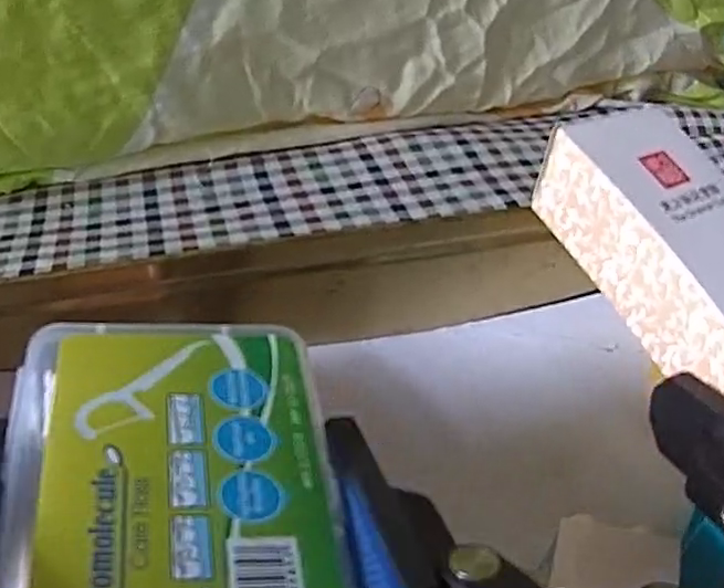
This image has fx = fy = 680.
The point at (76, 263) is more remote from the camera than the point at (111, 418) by 16.8 centimeters.
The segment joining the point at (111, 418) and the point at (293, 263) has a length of 11.1 centimeters.
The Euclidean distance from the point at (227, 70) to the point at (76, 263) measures 11.4 centimeters.
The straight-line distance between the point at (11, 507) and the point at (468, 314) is 17.7 centimeters.
